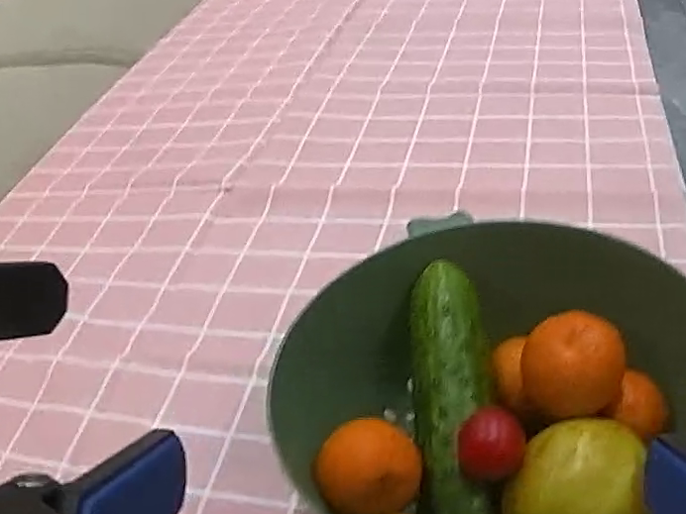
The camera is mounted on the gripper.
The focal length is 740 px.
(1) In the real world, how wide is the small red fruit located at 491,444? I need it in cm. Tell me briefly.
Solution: Maybe 2.7 cm.
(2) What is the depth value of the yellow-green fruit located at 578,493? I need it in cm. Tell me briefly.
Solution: Depth: 26.8 cm.
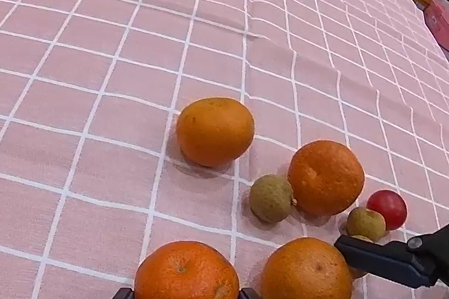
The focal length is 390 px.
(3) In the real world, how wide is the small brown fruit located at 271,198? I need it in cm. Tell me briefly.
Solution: Maybe 2.5 cm.
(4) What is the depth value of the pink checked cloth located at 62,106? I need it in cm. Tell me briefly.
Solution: Depth: 22.4 cm.
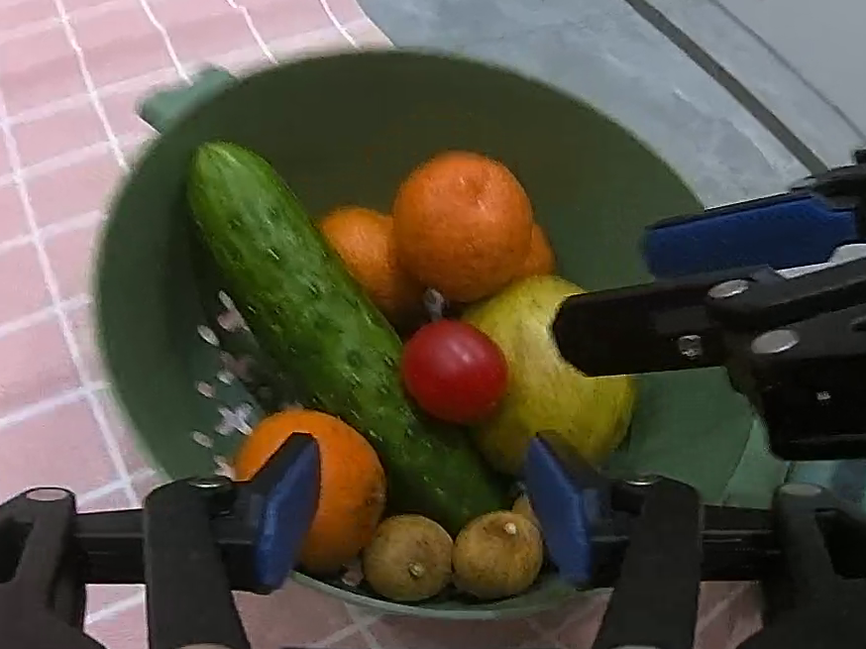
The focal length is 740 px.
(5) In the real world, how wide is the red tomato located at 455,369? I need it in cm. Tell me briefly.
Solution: Maybe 3.1 cm.
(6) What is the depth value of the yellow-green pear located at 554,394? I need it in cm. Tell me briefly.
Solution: Depth: 21.3 cm.
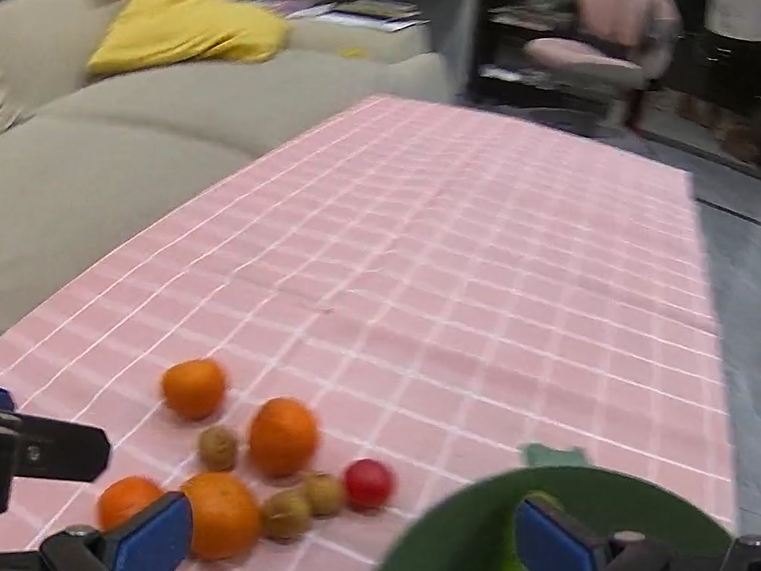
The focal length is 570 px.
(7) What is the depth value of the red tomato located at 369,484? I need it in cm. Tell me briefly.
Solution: Depth: 31.2 cm.
